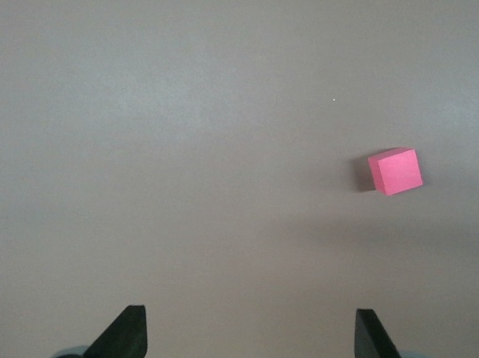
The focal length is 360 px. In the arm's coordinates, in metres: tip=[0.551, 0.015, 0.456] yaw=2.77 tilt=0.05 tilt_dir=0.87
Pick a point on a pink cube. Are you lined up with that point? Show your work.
Pink cube: at (395, 167)
Going straight down, the gripper lands at: (271, 195)
Offset right in the picture ≈ 0.195 m
Offset up in the picture ≈ 0.048 m
Picture right, in the arm's axes = (cos(yaw), sin(yaw)) = (cos(2.77), sin(2.77)) = (-0.932, 0.363)
Picture up, in the arm's axes = (-sin(yaw), cos(yaw)) = (-0.363, -0.932)
Move = offset right * picture right + offset up * picture up = 0.195 * (-0.932, 0.363) + 0.048 * (-0.363, -0.932) = (-0.199, 0.026) m
Target = tip + move = (0.551, 0.015) + (-0.199, 0.026) = (0.352, 0.041) m
Distance to move = sqrt((-0.199)^2 + 0.026^2) = 0.201 m
Lined up (within 0.02 m)? 0.201 >= 0.02, so no
